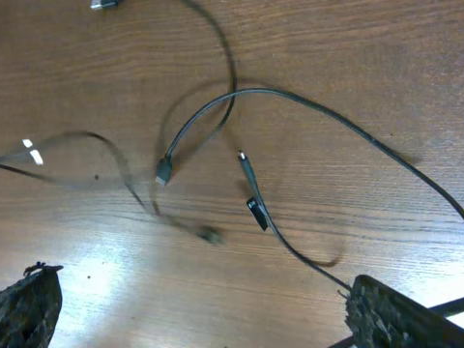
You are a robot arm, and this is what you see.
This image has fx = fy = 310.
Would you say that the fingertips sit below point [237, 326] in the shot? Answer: nope
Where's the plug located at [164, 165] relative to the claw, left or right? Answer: left
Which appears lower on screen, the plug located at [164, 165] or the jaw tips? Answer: the jaw tips
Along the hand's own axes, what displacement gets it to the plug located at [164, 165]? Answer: 4.8 cm to the left; 6.2 cm down; 23.9 cm forward
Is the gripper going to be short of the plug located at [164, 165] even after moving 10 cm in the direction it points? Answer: yep
